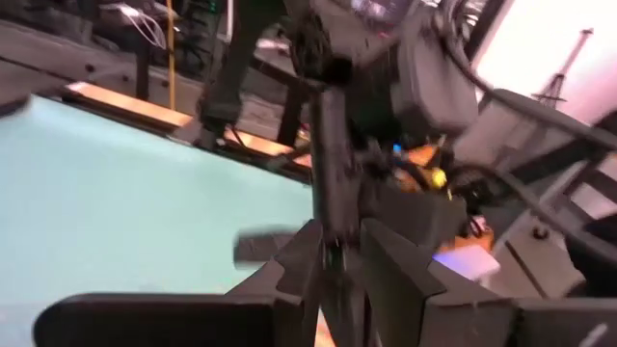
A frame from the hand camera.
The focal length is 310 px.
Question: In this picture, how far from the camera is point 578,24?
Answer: 291cm

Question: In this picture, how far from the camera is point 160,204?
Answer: 53cm

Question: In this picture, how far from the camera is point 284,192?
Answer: 67cm

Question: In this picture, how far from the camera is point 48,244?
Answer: 41cm

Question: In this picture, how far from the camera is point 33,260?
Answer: 39cm

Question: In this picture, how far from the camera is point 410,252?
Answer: 8cm

